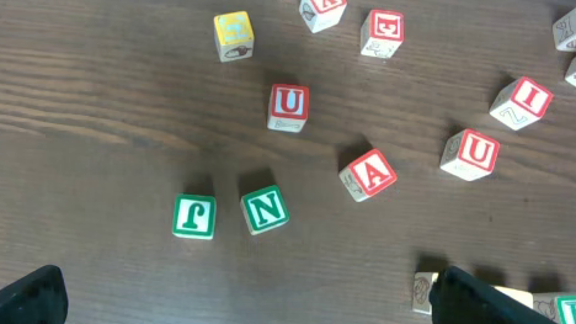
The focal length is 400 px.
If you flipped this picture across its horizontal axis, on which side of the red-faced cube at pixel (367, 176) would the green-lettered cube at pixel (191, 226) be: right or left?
Left
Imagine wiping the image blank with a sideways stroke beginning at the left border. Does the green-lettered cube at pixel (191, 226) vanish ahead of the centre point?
Yes
